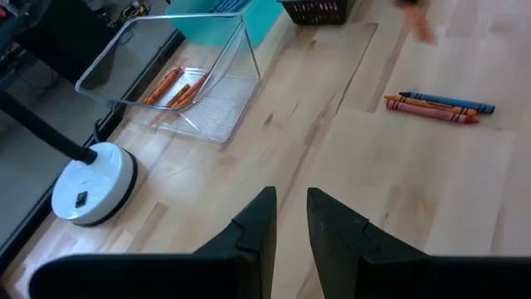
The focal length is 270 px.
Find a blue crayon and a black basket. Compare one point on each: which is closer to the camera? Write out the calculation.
Blue crayon: pixel (484, 108), depth ≈ 27.4 cm
Black basket: pixel (310, 12), depth ≈ 40.7 cm
Compare the depths: 27.4 < 40.7
Closer: blue crayon
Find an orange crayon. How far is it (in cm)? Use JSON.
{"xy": [450, 108], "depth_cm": 28.6}
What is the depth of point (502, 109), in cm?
27.4
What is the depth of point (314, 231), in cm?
9.2
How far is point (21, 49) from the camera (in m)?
2.407
